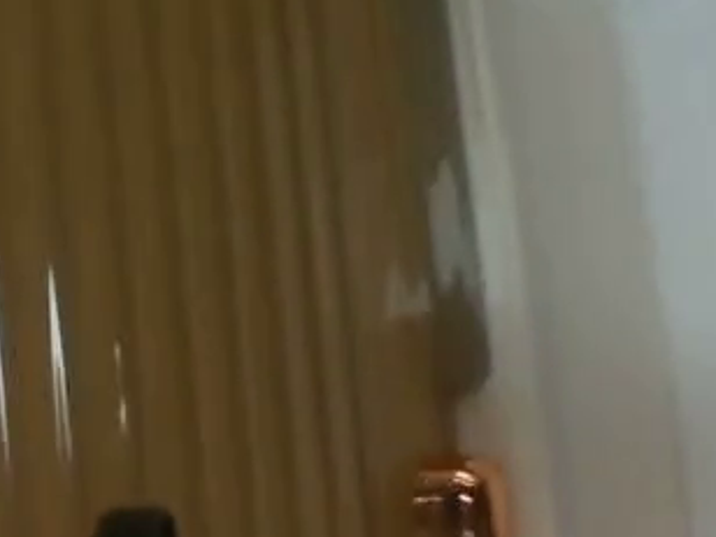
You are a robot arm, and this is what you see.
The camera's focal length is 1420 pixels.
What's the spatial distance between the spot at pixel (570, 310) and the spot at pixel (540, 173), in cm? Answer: 3.4 centimetres
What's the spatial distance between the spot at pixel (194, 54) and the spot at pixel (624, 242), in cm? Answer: 15.3 centimetres
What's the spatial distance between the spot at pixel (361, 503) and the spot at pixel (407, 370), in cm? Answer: 2.4 centimetres
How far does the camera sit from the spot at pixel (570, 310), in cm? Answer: 35.1 centimetres
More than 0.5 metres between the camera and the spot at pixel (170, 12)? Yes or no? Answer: no
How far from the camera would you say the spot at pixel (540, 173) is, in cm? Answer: 35.5 centimetres
